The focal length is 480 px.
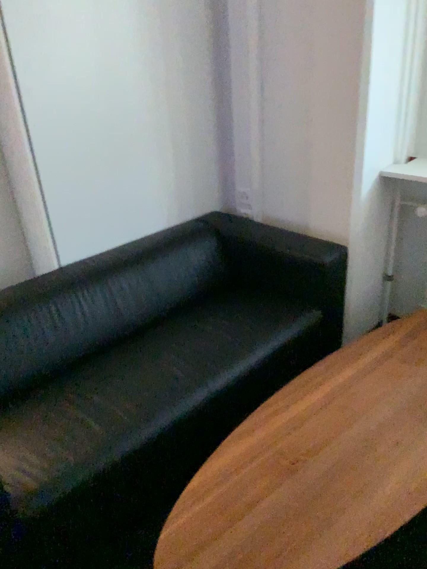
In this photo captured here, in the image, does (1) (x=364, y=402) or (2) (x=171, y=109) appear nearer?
(1) (x=364, y=402)

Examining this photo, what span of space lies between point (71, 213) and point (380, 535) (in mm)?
1643

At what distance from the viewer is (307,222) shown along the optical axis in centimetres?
242

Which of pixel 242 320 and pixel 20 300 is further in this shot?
pixel 242 320

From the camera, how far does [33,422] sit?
5.13ft

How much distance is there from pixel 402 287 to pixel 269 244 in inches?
34.6

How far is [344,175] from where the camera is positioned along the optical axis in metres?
2.12

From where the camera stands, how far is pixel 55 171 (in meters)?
1.96

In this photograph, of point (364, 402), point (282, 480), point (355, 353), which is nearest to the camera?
point (282, 480)

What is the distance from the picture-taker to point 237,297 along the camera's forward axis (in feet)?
7.41

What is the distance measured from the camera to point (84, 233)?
214 cm

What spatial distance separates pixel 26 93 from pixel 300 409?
1.51 m

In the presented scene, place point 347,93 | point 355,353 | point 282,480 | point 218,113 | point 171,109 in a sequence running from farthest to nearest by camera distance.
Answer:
point 218,113, point 171,109, point 347,93, point 355,353, point 282,480

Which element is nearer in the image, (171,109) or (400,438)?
(400,438)

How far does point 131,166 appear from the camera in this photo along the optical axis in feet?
7.23

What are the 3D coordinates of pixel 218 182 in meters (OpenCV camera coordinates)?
(0.03, -0.54, 2.66)

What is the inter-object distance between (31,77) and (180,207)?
951mm

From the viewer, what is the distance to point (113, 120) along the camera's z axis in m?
2.07

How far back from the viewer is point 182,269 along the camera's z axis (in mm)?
2238

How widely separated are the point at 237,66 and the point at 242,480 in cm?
193

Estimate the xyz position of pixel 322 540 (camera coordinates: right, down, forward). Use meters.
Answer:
(0.27, 0.63, 1.15)

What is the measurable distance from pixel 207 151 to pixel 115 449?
1.62 meters

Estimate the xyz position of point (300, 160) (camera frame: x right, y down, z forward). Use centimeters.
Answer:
(43, -57, 231)
